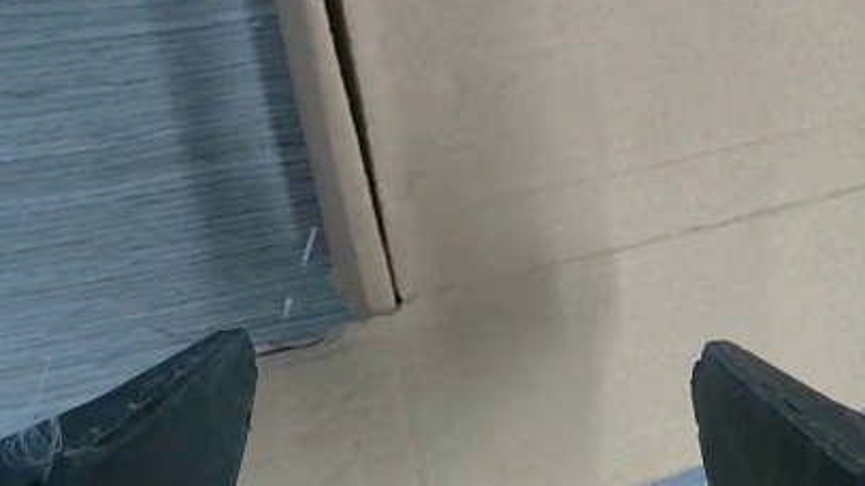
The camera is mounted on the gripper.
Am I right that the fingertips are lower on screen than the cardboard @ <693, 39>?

yes

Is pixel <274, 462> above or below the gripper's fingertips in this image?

below

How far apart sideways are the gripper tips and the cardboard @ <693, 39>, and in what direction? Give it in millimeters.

48 millimeters to the right

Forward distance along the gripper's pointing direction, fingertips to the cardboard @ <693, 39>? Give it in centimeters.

6.9 centimeters

